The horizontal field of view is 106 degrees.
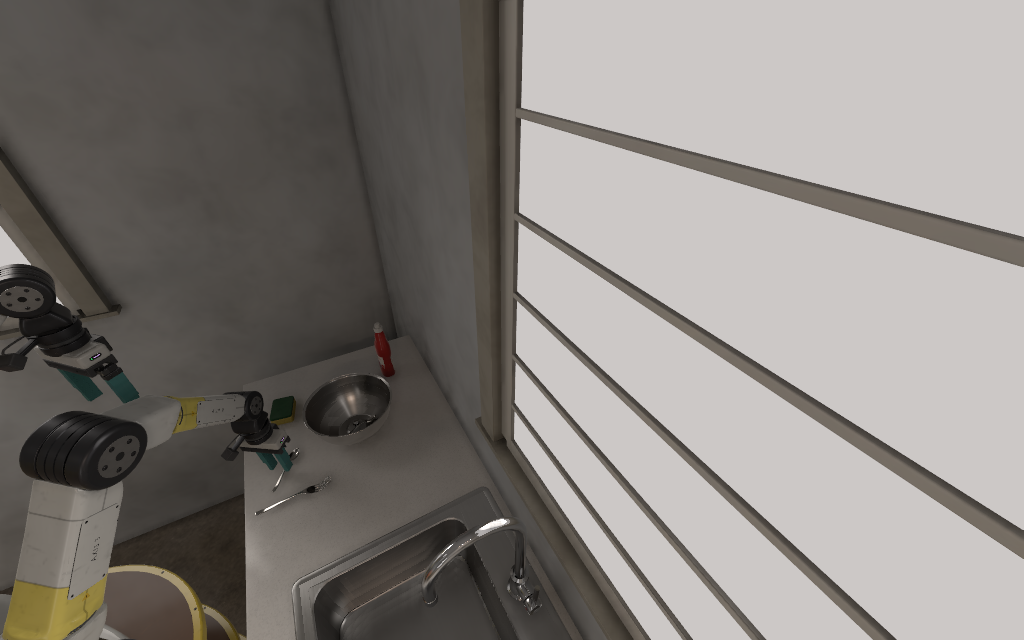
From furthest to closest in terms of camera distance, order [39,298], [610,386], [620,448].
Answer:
[39,298]
[620,448]
[610,386]

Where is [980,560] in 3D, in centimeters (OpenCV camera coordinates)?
(24.7, 12.7, 20.6)

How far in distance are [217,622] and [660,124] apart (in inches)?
59.44

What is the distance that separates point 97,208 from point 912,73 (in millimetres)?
1808

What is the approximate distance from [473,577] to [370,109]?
136.7 cm

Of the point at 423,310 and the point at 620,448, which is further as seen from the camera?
the point at 423,310

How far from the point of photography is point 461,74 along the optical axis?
593 millimetres

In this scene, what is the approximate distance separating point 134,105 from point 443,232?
3.498ft

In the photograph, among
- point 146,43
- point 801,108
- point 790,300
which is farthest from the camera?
point 146,43

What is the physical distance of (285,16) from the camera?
119.6 cm

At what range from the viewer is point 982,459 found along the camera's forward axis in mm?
194

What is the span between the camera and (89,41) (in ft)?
3.396

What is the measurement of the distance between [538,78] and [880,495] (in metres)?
0.447

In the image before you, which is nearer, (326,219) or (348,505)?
(348,505)

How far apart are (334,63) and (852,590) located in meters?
1.699

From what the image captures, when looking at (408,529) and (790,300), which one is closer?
(790,300)

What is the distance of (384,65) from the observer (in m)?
0.914

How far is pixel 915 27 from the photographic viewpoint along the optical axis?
0.569 ft

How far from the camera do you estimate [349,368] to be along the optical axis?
1.499m

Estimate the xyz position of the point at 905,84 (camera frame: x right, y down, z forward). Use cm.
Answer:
(18.3, -10.9, 18.1)

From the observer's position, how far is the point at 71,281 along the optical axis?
123.3cm

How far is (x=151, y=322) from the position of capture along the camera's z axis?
1437mm

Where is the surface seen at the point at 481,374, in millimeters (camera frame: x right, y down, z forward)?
(-62, 110, 787)
